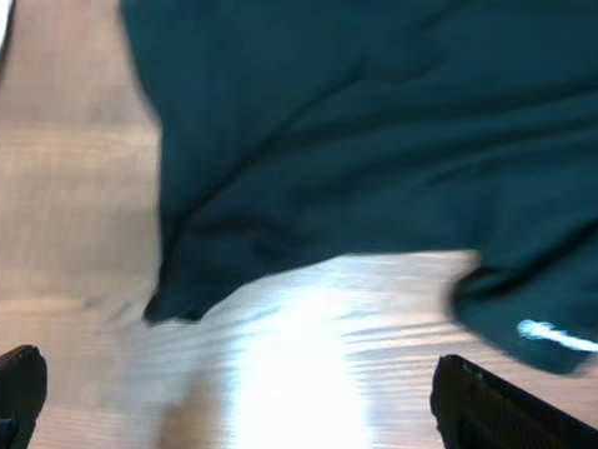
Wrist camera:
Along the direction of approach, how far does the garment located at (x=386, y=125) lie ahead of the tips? 26.8 cm.
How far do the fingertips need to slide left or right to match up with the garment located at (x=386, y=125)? 12.0 cm to the right.
